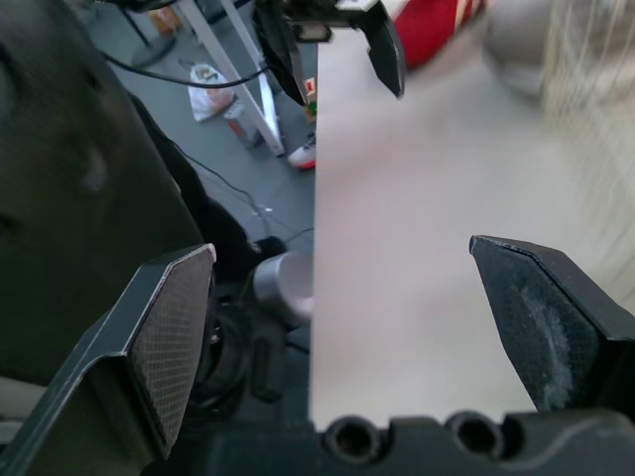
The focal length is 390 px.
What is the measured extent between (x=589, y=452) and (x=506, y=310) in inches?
1.74

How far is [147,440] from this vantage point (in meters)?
0.067

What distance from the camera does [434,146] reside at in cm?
34.7

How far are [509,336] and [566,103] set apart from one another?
10.97 inches

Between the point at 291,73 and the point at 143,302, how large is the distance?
0.240m

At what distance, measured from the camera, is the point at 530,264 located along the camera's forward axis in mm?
77

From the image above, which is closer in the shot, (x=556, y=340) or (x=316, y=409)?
(x=556, y=340)

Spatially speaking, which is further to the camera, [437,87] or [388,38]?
[437,87]

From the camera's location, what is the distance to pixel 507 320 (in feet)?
0.283

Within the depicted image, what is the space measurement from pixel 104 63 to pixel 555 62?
1.028 feet

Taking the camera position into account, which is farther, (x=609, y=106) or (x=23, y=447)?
(x=609, y=106)

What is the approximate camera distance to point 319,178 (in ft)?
1.255

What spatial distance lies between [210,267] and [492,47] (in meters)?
0.320

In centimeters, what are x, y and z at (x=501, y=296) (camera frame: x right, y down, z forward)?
(4.2, 1.3, 8.9)

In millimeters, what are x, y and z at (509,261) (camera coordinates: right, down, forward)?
(42, 5, 85)

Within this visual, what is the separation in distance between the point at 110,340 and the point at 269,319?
391 mm

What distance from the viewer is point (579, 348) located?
6.3cm

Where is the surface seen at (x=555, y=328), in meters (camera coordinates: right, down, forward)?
(0.043, 0.016, 0.069)

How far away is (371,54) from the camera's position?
30.0cm

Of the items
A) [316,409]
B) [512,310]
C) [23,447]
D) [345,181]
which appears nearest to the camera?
[23,447]

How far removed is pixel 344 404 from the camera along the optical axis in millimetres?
256

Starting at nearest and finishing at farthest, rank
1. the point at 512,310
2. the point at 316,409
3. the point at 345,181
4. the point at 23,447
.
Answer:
1. the point at 23,447
2. the point at 512,310
3. the point at 316,409
4. the point at 345,181

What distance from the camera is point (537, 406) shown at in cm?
7.4
